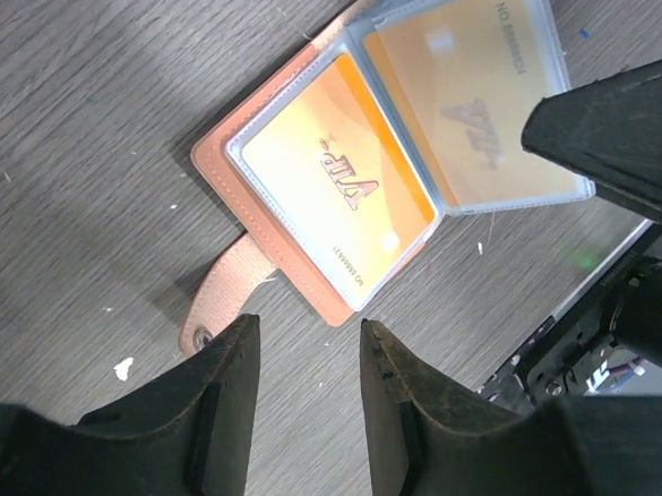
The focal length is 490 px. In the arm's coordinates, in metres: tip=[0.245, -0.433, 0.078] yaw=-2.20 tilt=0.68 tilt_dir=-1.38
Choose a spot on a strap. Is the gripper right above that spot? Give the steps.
Strap: pixel (243, 267)
Where the gripper would land: (242, 264)
Error right in the image ≈ 0.001 m
Error up in the image ≈ -0.002 m
Image right, in the arm's axes = (cos(yaw), sin(yaw)) = (cos(-2.20), sin(-2.20)) = (-0.589, -0.808)
Image up, in the arm's axes = (-sin(yaw), cos(yaw)) = (0.808, -0.589)
Move = error right × image right + error up × image up = 0.001 × (-0.589, -0.808) + (-0.002) × (0.808, -0.589) = (-0.002, 0.000) m
Goal = tip + move = (0.245, -0.433) + (-0.002, 0.000) = (0.243, -0.433) m
Distance to move = √((-0.002)² + 0.000²) = 0.002 m
Lined up (within 0.02 m)? 0.002 < 0.02, so yes
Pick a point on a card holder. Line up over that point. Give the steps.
Card holder: pixel (367, 148)
Where the gripper would land: (242, 264)
Error right in the image ≈ 0.049 m
Error up in the image ≈ 0.043 m
Image right, in the arm's axes = (cos(yaw), sin(yaw)) = (cos(-2.20), sin(-2.20)) = (-0.589, -0.808)
Image up, in the arm's axes = (-sin(yaw), cos(yaw)) = (0.808, -0.589)
Move = error right × image right + error up × image up = 0.049 × (-0.589, -0.808) + 0.043 × (0.808, -0.589) = (0.006, -0.065) m
Goal = tip + move = (0.245, -0.433) + (0.006, -0.065) = (0.251, -0.498) m
Distance to move = √(0.006² + (-0.065)²) = 0.065 m
Already lined up (within 0.02 m)? 0.065 ≥ 0.02, so no
